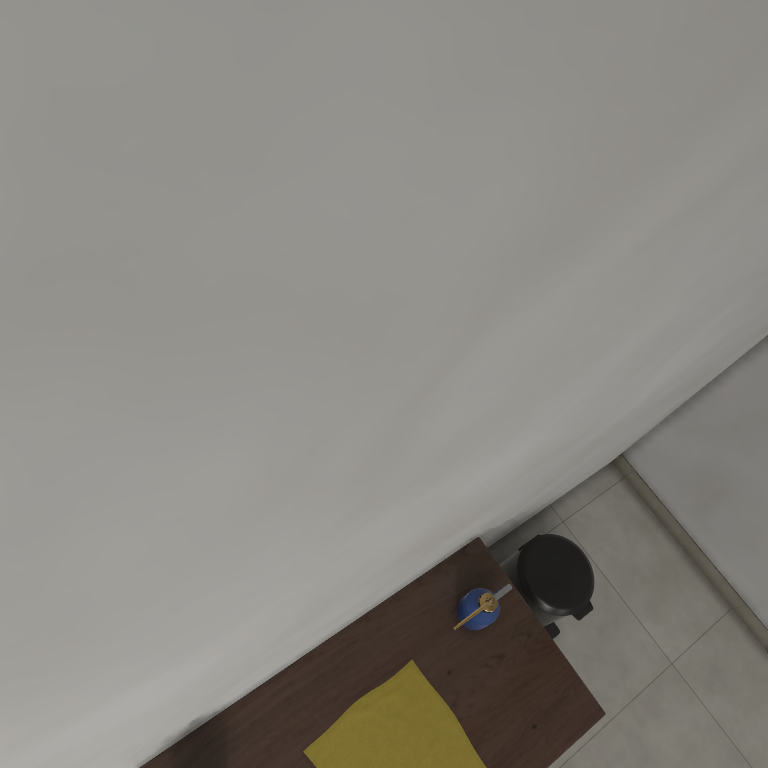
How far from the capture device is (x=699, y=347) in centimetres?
107.9

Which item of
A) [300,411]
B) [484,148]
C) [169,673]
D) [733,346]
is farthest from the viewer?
[733,346]

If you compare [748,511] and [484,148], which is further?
[748,511]

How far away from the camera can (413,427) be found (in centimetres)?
42.4

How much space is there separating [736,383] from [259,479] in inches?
83.22

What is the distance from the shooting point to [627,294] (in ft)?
1.56

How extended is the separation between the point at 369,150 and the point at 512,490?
1067 mm

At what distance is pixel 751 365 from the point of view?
203.3 centimetres

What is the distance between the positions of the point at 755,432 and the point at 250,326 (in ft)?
7.43

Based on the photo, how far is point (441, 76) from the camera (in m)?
0.17

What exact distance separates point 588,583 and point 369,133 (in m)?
2.13

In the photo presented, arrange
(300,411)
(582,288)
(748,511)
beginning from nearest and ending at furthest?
(300,411), (582,288), (748,511)

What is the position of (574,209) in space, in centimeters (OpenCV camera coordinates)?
(8.0, -7.3, 28.6)

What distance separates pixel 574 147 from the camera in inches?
9.39

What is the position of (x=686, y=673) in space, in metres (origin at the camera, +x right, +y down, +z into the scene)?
(1.060, 1.015, 2.388)

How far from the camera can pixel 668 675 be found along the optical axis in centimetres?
237.3

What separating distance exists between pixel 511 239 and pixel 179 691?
0.70 m

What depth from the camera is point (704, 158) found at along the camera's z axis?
332 millimetres

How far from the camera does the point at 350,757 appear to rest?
52.85 inches

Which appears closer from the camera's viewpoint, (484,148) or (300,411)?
(484,148)

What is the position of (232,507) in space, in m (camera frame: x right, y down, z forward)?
(-0.076, 0.062, 0.341)

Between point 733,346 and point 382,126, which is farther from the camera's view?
point 733,346

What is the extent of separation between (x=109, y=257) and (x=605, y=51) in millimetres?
152
